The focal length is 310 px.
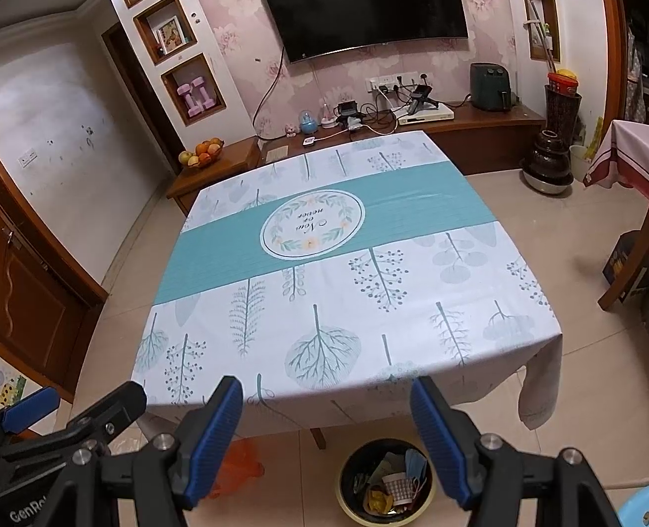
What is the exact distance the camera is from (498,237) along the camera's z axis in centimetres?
41.4

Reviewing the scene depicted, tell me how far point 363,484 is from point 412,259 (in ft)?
2.045

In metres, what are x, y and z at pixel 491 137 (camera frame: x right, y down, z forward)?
(0.942, -0.754, 1.444)

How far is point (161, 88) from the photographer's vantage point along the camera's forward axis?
1363 millimetres

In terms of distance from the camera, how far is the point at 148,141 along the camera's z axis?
2.745 meters

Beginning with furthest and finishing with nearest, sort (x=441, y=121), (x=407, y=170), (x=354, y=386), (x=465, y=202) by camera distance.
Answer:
(x=441, y=121)
(x=407, y=170)
(x=465, y=202)
(x=354, y=386)

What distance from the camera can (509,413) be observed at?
739 mm

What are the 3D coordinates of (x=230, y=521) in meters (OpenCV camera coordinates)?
(-0.324, 0.848, 0.700)

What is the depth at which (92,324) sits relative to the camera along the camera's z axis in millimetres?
1707

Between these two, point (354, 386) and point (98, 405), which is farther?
point (354, 386)

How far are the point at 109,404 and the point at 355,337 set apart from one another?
0.302m

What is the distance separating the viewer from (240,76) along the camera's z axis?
1501 millimetres

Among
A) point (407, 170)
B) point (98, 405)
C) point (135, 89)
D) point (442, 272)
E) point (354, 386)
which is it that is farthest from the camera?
point (135, 89)

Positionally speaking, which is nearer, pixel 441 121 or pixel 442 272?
pixel 442 272

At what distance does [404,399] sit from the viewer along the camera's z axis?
1.163 feet

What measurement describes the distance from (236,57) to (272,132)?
0.560 meters

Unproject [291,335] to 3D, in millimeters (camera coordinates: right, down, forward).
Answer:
(-44, 95, 393)

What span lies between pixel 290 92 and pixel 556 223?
1646mm

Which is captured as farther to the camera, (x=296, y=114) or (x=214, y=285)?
(x=296, y=114)

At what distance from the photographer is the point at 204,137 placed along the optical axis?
164.4 cm

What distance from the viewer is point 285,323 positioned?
1.349 feet

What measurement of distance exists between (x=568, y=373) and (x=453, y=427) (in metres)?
1.093

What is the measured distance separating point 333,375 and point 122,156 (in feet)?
9.993
